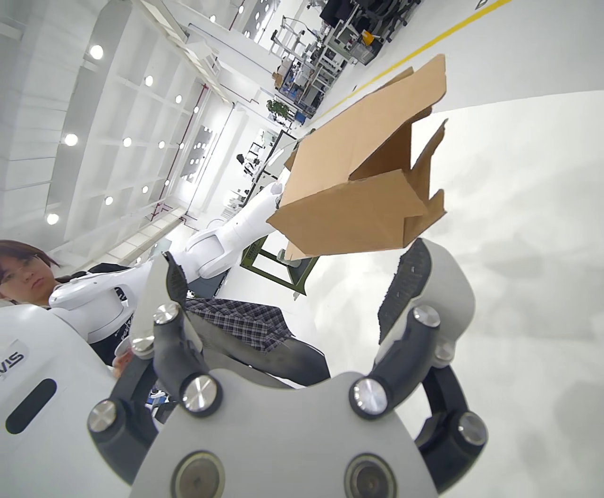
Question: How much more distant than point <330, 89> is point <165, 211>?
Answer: approximately 1.37 meters

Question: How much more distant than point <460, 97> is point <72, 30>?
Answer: approximately 1.45 meters

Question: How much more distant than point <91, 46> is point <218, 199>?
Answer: approximately 3.66 meters

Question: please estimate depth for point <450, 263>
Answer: approximately 0.08 meters

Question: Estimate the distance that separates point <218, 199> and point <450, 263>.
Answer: approximately 7.30 meters

